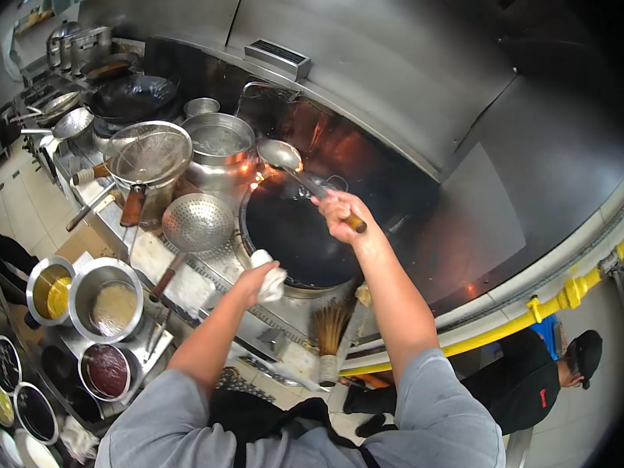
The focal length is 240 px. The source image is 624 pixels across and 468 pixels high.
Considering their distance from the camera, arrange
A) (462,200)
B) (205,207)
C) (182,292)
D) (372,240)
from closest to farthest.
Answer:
1. (372,240)
2. (182,292)
3. (462,200)
4. (205,207)

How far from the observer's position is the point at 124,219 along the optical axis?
14.13 inches

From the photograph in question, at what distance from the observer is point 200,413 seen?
21.2 centimetres

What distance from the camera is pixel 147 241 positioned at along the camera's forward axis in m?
0.57

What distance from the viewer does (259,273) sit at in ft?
1.68

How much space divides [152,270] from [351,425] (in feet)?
4.82

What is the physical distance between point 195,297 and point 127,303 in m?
0.37

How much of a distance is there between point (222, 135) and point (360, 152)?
0.57 meters

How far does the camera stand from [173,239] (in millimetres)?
655

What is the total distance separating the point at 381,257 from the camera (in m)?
0.41

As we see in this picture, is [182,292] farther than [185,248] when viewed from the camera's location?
No

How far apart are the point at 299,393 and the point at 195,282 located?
40.75 inches

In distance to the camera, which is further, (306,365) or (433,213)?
(433,213)

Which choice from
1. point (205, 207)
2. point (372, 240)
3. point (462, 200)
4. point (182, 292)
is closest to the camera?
point (372, 240)

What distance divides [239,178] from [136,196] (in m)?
0.54

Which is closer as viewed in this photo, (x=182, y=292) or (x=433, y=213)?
(x=182, y=292)

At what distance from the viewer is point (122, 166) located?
50.2 cm

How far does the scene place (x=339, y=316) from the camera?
2.350 ft

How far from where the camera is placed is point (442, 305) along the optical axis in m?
0.50

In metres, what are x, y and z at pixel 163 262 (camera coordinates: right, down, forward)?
(-0.417, 0.078, 0.581)

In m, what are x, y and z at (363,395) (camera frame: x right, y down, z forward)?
(0.365, 1.047, 1.293)

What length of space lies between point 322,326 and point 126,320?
2.289 feet

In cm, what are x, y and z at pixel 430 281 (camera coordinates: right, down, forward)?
(31.9, 12.3, 57.8)
